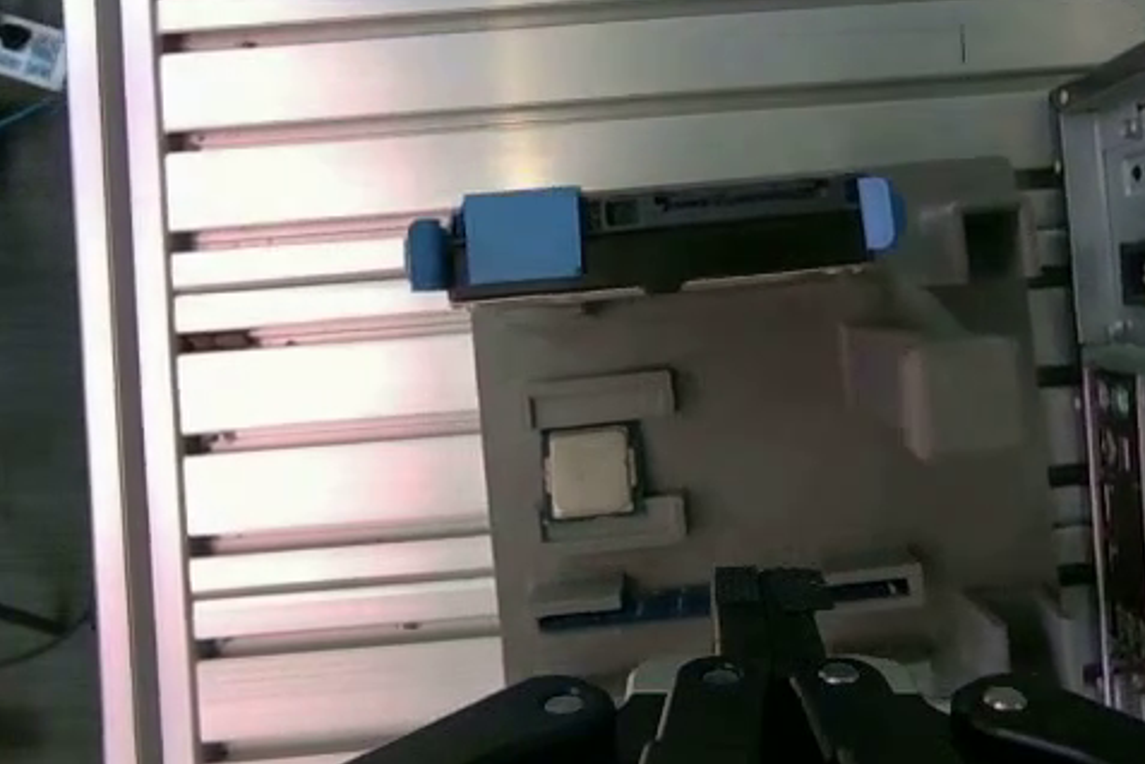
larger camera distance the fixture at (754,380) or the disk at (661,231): fixture
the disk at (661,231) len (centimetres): 11
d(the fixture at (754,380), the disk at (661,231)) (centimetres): 16
